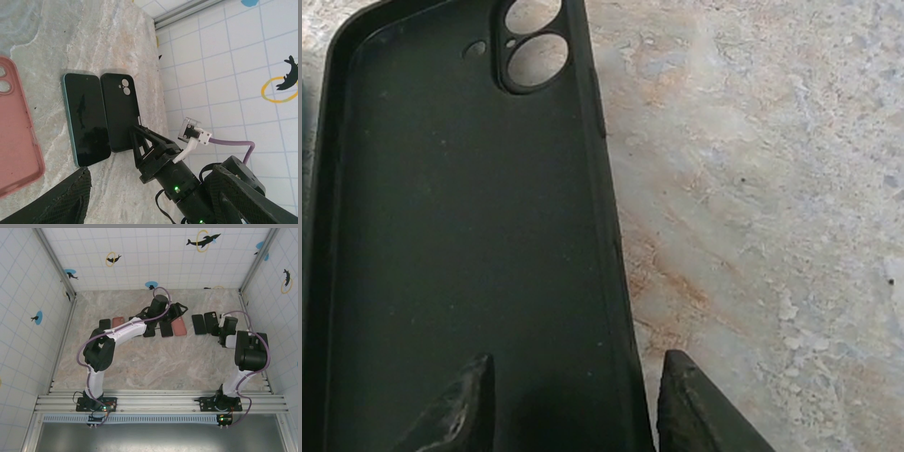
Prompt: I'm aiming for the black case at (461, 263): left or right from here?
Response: Should be left.

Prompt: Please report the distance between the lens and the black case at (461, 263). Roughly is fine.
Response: Depth: 12 cm.

